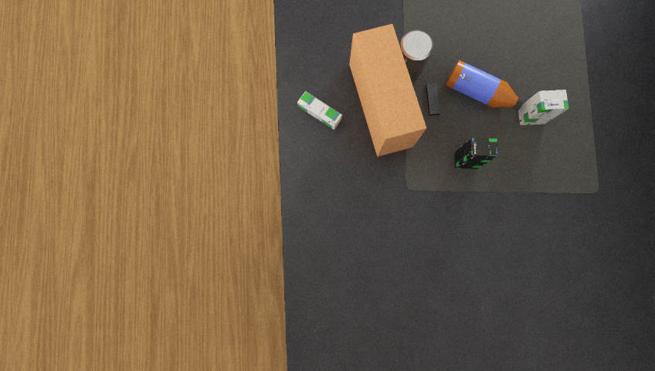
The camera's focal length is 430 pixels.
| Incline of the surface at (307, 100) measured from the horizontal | 0° |
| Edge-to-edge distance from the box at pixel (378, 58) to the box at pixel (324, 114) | 5.2 cm |
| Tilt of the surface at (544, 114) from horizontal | 90° |
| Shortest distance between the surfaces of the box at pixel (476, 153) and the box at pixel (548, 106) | 11.9 cm |
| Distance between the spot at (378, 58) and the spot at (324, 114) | 17.1 cm |
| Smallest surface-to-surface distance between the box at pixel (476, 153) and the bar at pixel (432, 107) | 9.2 cm |
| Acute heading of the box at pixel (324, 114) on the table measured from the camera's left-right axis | 34° |
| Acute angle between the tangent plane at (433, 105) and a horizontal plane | 1° |
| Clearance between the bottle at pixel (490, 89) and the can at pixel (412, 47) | 6.1 cm |
